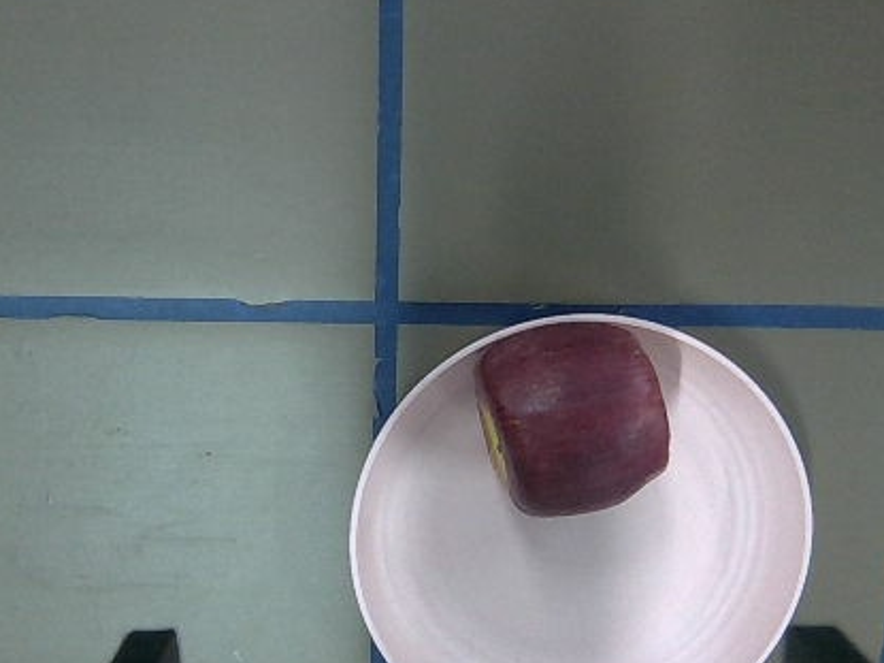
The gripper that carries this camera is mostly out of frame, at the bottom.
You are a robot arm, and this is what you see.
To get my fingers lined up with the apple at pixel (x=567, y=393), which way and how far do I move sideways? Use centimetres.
Around 4.2 centimetres right.

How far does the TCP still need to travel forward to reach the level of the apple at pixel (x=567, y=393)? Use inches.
The apple at pixel (x=567, y=393) is 8.2 inches ahead.

